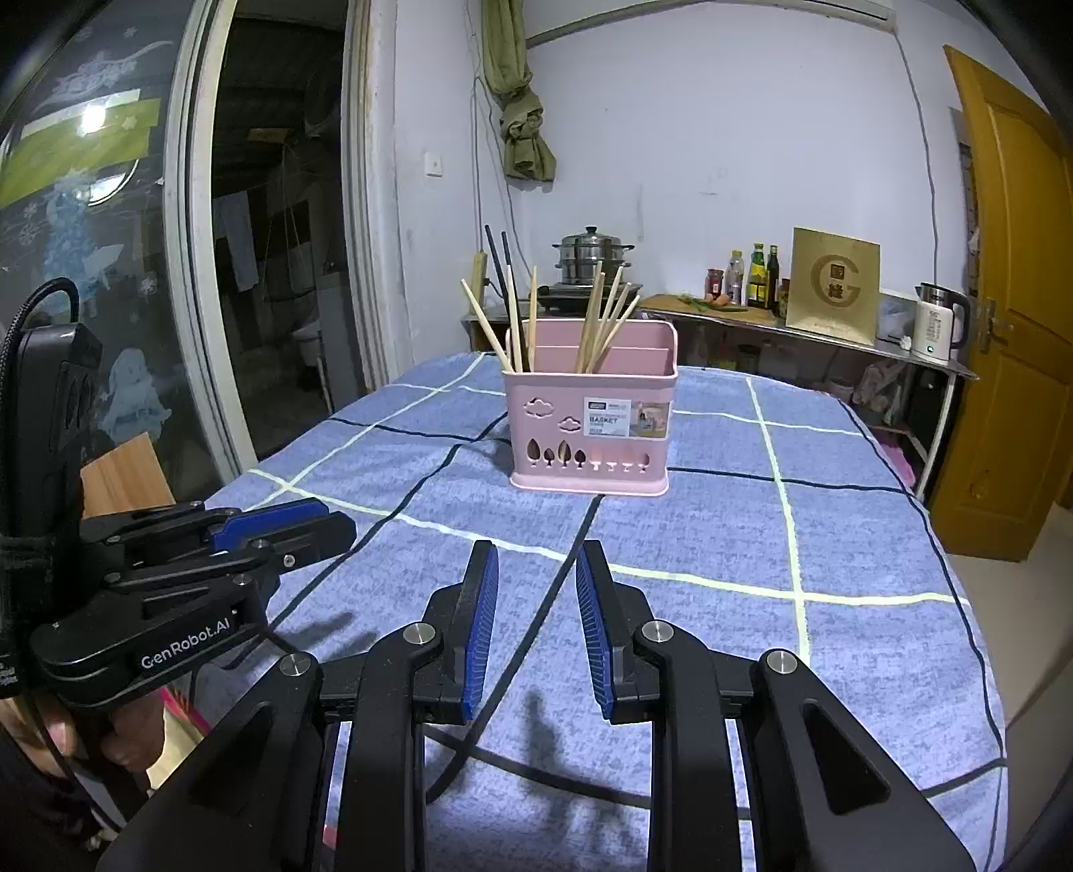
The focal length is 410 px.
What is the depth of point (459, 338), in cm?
149.6
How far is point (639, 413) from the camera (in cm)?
32.8
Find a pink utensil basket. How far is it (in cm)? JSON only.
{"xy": [583, 431], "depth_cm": 34.7}
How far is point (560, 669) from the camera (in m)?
0.208
